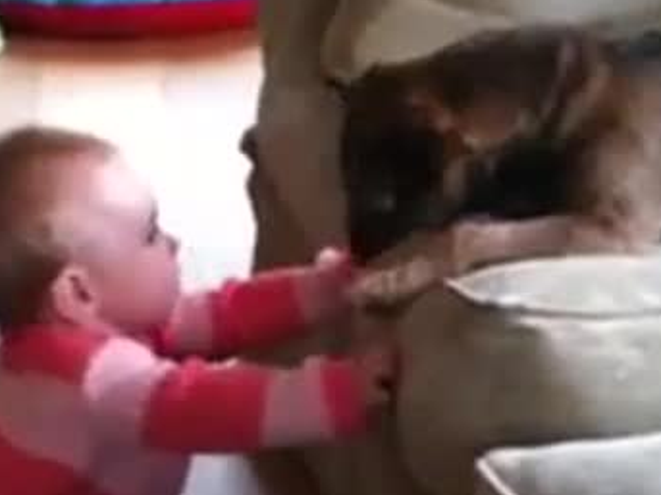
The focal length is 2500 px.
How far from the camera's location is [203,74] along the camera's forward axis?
4003 mm

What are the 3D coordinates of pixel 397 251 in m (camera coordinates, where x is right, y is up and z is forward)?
(0.05, 0.00, 1.84)

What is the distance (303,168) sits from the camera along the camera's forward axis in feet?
7.56

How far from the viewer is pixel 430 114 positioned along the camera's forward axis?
1.83 m

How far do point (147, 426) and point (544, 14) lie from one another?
0.56 m

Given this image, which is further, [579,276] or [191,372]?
[191,372]

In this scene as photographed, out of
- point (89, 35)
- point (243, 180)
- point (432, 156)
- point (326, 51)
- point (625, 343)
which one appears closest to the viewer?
point (625, 343)

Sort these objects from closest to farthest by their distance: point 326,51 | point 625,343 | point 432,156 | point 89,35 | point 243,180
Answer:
point 625,343 < point 432,156 < point 326,51 < point 243,180 < point 89,35

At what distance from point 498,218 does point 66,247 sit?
13.7 inches

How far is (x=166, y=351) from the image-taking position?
209 cm

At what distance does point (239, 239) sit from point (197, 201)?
186 millimetres

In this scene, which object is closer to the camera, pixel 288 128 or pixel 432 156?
pixel 432 156

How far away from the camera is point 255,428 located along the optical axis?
1.83 meters

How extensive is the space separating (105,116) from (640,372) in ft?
7.86

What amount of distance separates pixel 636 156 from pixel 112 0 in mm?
2431

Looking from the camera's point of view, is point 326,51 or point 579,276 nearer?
point 579,276

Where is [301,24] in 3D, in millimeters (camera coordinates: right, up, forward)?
(-29, 223, 2486)

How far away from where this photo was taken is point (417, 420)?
61.4 inches

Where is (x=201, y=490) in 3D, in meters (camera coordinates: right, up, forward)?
(-0.13, -0.25, 2.54)

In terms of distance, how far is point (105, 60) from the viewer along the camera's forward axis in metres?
4.09

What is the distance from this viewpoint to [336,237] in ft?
6.95

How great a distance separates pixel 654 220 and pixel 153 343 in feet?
1.52

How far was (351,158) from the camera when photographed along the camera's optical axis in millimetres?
1890
